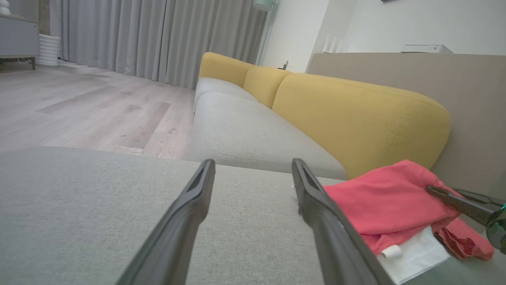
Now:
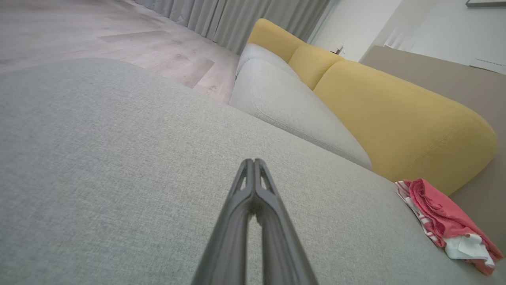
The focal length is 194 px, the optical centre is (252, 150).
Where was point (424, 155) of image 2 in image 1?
[389, 148]
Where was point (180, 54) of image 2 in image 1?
[132, 105]
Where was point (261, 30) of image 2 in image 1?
[209, 62]
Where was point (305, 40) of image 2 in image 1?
[253, 62]
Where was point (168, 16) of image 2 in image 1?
[114, 69]
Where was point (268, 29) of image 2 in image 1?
[215, 61]
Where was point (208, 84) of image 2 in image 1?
[166, 128]
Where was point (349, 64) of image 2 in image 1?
[297, 76]
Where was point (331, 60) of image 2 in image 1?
[280, 76]
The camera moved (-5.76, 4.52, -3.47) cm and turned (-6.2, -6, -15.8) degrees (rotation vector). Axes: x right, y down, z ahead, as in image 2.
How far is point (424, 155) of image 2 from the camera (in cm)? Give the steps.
In image 1: (389, 148)
Lens distortion: too large to triangulate
Depth ≈ 65.4 cm
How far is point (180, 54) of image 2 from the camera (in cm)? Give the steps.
In image 1: (132, 105)
Lens distortion: small
Corrected for the turn = (132, 105) rotated by (6.2, 6, 15.8) degrees = (173, 57)
Shift in x = 173 − 180 = -7 px, too small to triangulate
Depth ≈ 180.9 cm
